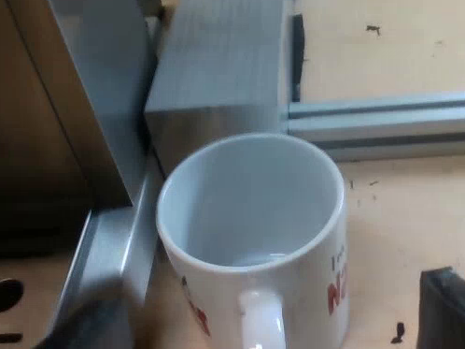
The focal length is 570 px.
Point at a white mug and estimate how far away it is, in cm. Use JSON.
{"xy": [252, 209], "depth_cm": 29.7}
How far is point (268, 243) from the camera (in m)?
0.315
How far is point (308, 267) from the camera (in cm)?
22.8
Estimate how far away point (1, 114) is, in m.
0.269
